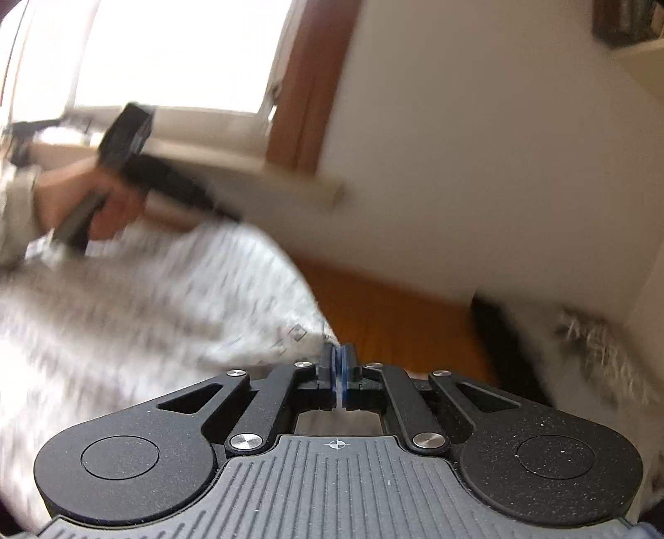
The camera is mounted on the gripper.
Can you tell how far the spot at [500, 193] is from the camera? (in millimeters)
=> 369 millimeters
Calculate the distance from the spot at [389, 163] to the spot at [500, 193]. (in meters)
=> 0.154 meters
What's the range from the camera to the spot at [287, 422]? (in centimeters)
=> 7.1 centimeters
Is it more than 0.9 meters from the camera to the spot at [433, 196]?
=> no
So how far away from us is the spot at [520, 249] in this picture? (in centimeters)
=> 39.3 centimeters
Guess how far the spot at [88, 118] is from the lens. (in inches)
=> 19.9 inches
